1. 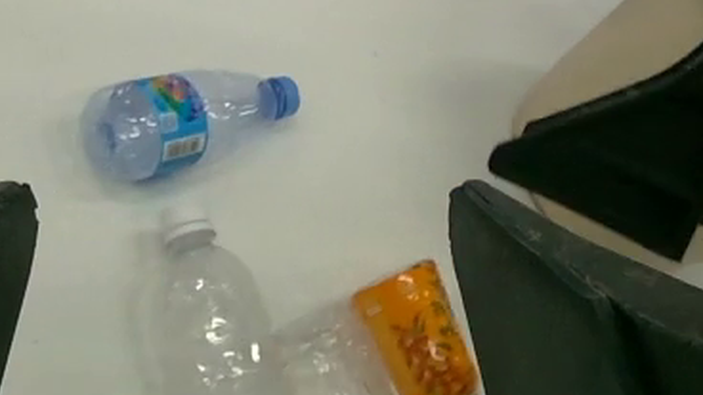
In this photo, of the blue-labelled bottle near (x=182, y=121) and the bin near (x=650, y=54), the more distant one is the bin.
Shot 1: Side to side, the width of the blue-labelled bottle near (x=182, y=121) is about 6.0 cm.
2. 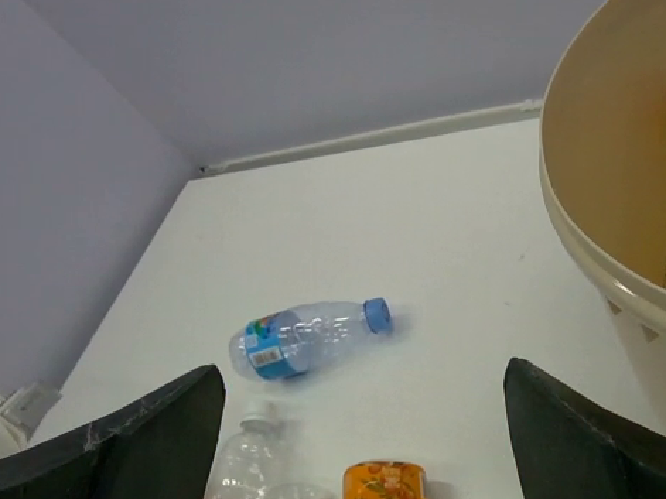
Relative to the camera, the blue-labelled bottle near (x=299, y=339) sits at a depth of 53.1 cm.
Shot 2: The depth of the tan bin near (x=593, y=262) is 19.2 cm.
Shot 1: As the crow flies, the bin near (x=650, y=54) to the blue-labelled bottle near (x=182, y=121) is 34.7 cm.
